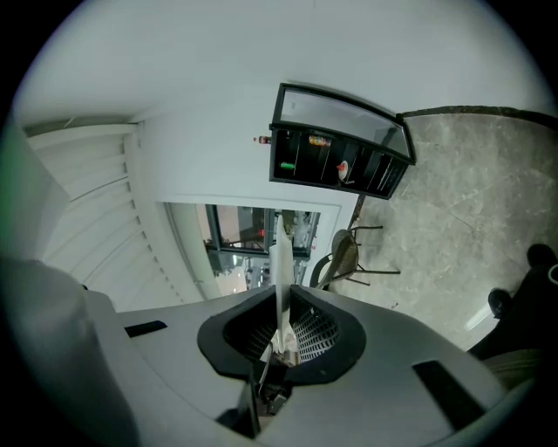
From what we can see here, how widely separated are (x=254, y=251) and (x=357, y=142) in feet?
6.150

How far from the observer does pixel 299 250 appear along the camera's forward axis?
83.34 inches

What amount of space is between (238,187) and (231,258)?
4.446ft

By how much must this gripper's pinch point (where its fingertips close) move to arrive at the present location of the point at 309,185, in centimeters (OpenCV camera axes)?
(18.5, -31.2, 78.7)

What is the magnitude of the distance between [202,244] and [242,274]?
2.977 ft

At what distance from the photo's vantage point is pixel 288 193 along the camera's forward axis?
1.281 meters

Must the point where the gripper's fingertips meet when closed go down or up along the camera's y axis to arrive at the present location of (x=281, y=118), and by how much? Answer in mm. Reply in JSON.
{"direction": "up", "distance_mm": 625}

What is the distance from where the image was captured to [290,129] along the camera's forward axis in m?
0.623

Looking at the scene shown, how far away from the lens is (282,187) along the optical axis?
1.245m

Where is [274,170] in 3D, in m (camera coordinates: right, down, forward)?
(-0.069, -0.346, 0.841)

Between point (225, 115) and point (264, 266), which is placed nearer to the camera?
point (225, 115)

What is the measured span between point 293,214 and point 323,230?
46.1 centimetres

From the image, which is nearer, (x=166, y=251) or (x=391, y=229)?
(x=391, y=229)

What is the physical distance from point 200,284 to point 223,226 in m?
1.679

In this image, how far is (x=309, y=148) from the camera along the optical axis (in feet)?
3.012

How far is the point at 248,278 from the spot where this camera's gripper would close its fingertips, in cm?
256.1

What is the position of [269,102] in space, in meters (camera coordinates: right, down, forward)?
(-0.118, -0.960, 0.832)

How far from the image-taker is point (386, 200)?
97.1cm

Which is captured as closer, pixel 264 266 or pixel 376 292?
pixel 376 292

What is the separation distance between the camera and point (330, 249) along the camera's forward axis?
5.358ft

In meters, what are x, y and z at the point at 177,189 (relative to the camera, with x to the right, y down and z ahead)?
(-1.212, -0.368, 1.221)

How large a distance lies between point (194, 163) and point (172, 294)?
250.2 cm

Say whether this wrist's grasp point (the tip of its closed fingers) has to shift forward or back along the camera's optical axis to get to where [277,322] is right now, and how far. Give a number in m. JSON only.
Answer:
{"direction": "back", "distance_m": 0.022}

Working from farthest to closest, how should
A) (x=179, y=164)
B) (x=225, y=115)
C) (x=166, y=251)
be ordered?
1. (x=166, y=251)
2. (x=179, y=164)
3. (x=225, y=115)

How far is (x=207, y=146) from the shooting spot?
39.85 inches

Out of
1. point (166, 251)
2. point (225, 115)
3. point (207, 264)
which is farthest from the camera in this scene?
point (207, 264)

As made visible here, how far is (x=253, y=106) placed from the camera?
0.845 metres
